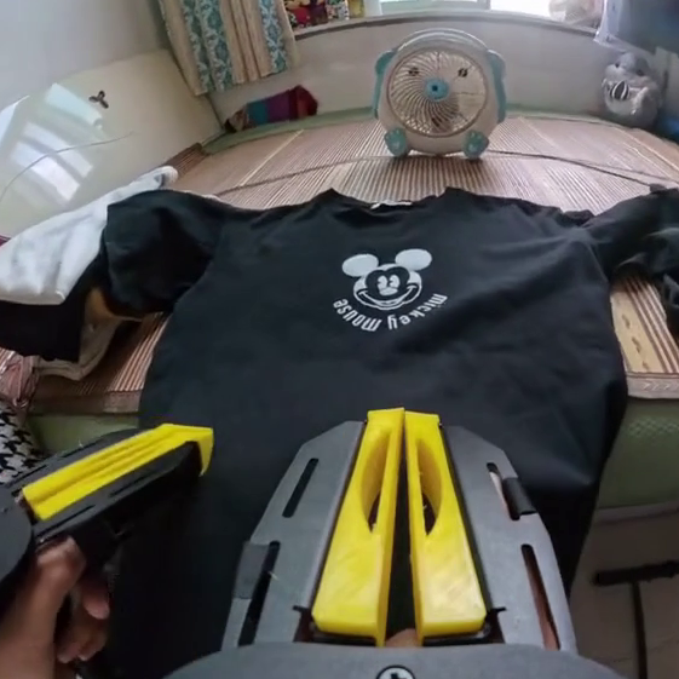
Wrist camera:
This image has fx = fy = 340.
Distance of the point at (655,448) relative to the point at (419,306)? Answer in inches. A rough figure will do. Just the number.
14
Any idea how far the point at (459,150) is from the point at (551,514)? Answer in inches. A rough figure will do. Just the number.
38
Tell me the distance from the camera to the point at (551,514). Answer in inches. A rough figure will do. Just the number.
9
Going by depth from the camera, is the point at (459,150) the nearer one relative to the point at (419,306)?
no
Of the point at (153,173) and the point at (458,179), which lies nearer to the camera?
point at (153,173)
What is the distance between the camera and the point at (655,448)? Answer in inches. A rough figure will do. Just the number.
11
